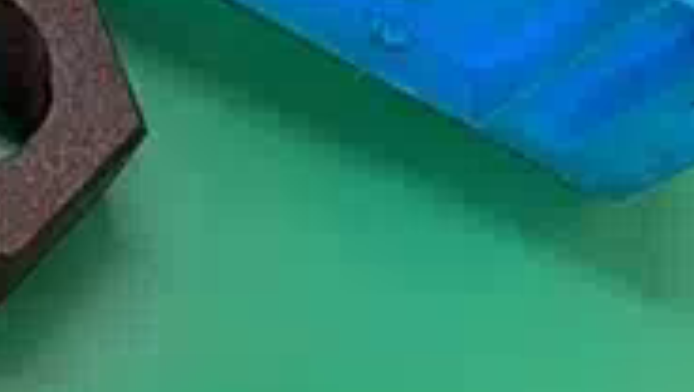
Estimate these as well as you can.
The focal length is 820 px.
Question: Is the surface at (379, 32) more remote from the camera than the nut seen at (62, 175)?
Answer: Yes.

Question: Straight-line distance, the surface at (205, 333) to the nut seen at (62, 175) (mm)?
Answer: Roughly 78 mm.

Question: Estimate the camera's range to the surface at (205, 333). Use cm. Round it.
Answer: Roughly 24 cm.

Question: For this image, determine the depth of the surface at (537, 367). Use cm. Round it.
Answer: Roughly 30 cm.

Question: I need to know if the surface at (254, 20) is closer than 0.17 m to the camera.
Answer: No.

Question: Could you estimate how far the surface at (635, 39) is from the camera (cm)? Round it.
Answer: Roughly 28 cm.

